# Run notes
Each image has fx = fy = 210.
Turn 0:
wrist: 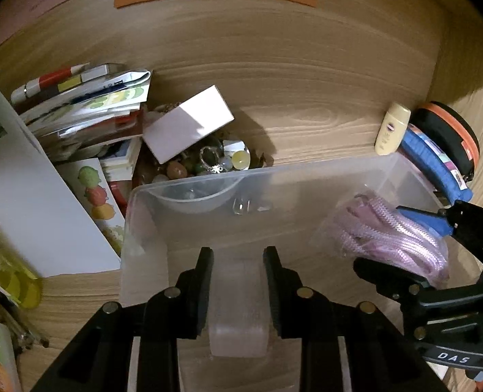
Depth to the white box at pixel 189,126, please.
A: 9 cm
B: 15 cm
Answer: B
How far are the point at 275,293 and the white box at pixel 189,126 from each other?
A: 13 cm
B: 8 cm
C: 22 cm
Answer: A
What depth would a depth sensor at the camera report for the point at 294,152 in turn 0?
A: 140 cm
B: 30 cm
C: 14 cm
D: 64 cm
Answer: B
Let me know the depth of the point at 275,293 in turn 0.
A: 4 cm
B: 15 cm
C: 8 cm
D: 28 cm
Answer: C
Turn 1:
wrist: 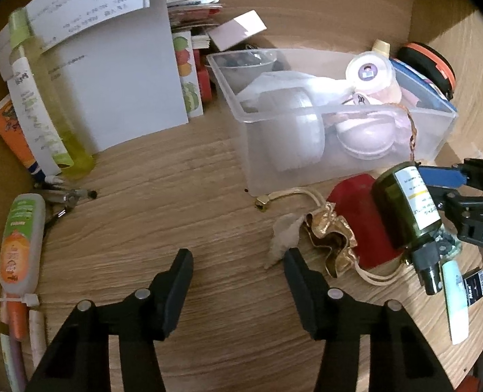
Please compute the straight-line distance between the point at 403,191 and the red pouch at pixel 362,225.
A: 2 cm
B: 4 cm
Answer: B
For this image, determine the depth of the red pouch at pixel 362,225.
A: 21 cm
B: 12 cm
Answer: B
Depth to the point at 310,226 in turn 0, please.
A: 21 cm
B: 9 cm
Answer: A
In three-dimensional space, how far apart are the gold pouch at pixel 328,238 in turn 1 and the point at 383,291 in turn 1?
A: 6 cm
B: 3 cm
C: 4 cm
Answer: A
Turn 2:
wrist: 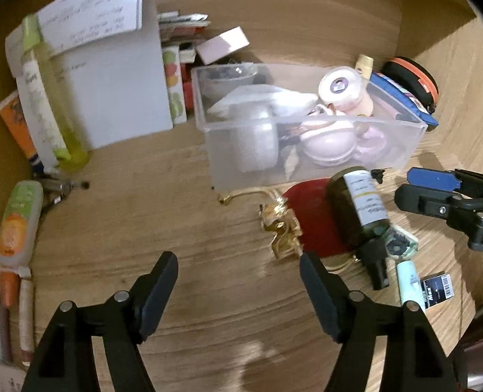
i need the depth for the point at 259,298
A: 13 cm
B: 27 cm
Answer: A
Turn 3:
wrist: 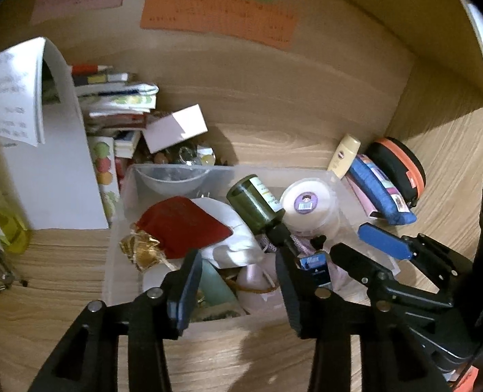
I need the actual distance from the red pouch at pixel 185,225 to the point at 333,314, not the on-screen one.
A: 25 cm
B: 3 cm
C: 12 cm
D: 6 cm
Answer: C
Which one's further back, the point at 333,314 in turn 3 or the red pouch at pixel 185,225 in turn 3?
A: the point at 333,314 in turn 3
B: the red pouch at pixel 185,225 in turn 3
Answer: B
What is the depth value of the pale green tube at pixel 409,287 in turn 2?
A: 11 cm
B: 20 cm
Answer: A
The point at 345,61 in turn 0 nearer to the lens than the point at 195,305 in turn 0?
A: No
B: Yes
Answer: A
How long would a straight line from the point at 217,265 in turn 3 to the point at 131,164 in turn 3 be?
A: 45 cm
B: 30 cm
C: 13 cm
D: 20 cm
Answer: C
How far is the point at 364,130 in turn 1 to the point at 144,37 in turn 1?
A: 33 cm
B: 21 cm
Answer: B
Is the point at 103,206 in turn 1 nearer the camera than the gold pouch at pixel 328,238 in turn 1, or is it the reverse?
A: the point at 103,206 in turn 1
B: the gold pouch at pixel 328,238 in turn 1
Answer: B
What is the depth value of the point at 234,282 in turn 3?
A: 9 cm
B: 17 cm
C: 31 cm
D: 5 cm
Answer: B
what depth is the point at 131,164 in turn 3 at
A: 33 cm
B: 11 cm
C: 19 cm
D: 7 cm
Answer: C
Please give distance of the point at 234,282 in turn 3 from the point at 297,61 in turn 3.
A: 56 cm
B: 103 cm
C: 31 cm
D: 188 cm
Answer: C
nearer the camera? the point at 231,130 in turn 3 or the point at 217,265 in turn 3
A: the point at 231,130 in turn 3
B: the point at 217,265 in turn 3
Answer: B
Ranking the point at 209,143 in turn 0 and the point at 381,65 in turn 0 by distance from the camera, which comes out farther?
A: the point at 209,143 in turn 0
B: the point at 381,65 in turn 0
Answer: B
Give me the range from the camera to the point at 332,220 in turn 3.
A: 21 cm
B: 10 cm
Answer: A
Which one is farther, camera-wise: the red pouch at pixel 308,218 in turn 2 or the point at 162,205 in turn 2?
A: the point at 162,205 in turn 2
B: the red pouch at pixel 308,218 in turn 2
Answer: A
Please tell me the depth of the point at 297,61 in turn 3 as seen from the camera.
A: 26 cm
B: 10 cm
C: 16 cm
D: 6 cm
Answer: A
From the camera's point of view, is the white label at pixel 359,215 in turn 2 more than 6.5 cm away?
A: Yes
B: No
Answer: A
